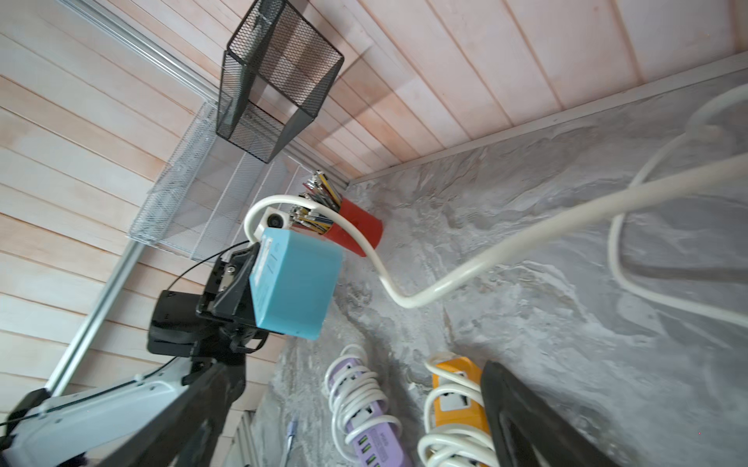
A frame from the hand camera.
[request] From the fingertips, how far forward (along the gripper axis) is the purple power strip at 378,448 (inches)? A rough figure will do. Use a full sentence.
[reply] Along where the gripper points, the separation between its tips and the purple power strip at 378,448 is 4 inches.
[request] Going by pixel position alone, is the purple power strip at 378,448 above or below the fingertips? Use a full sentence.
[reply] In the photo, the purple power strip at 378,448 is below the fingertips.
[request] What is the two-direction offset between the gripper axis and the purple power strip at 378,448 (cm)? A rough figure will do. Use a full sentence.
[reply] The sideways and vertical offset from the gripper's axis to the purple power strip at 378,448 is 2 centimeters to the right and 27 centimeters down.
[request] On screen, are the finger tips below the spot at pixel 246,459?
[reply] No.
